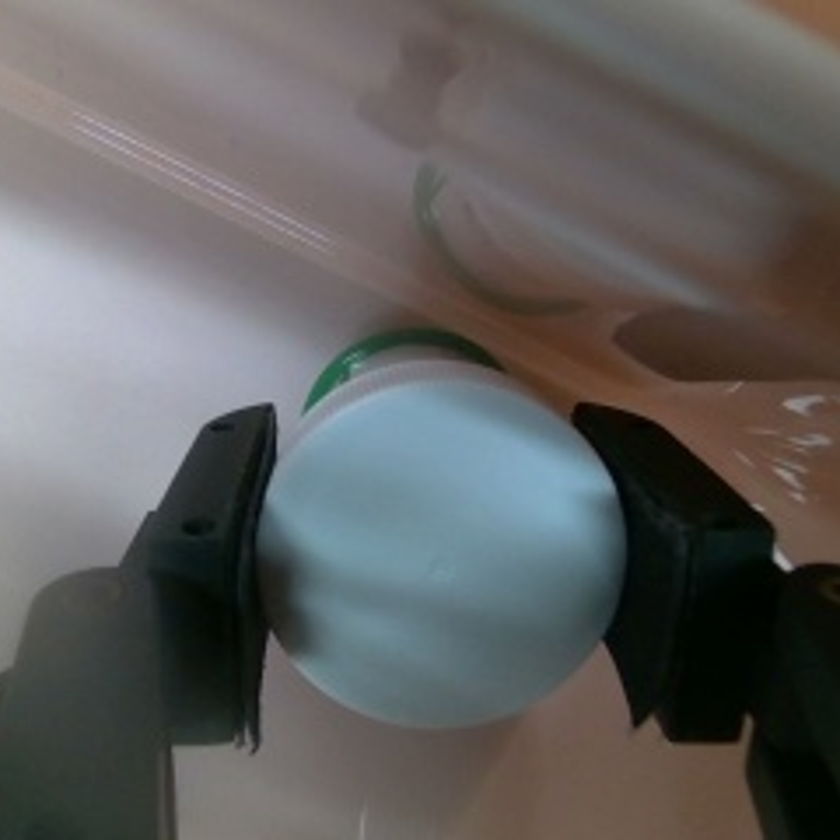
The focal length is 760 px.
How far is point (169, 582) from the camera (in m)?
0.074
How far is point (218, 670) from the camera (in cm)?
7.6
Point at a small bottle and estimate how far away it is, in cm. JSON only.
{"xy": [442, 526], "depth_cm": 8.1}
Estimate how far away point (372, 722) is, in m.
0.158
